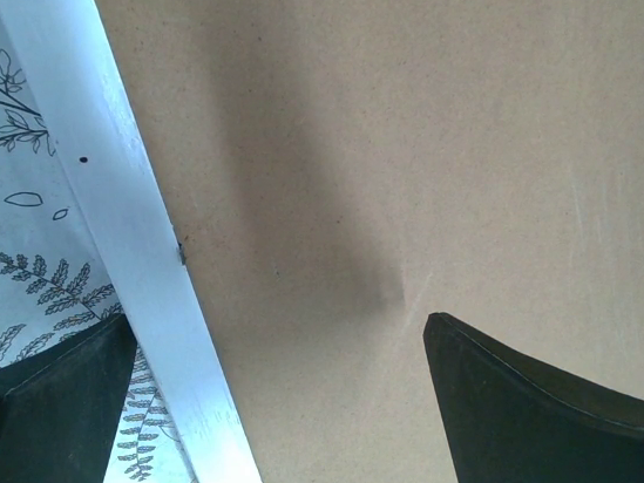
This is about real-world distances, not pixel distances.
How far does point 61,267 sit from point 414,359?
11.8 cm

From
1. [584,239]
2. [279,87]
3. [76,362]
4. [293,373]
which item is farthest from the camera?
[584,239]

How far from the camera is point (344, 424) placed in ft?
0.578

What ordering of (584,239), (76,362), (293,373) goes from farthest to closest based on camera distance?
1. (584,239)
2. (293,373)
3. (76,362)

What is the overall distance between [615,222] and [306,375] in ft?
0.421

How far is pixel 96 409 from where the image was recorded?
0.372ft

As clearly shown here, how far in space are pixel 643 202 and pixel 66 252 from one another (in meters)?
0.202

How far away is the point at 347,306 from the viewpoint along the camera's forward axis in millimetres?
160

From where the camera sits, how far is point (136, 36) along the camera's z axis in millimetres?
117

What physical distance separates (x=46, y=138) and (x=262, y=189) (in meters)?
0.056

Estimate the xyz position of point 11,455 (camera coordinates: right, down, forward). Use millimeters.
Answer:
(-50, 35, 77)

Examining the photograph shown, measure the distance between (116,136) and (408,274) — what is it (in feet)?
0.316

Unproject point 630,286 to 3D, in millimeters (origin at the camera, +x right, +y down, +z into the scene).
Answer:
(124, 18, 209)

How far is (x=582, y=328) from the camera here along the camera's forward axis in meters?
0.206

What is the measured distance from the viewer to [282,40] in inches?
5.06

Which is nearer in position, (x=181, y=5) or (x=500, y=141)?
(x=181, y=5)

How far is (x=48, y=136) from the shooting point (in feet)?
0.405

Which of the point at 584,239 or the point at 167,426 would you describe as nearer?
the point at 167,426

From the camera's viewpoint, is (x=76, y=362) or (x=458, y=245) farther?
(x=458, y=245)

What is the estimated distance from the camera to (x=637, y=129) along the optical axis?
0.606 ft

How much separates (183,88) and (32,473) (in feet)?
0.294

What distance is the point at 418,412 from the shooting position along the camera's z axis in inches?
7.38

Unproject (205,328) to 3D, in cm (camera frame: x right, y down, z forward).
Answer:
(-3.3, 2.5, 14.0)
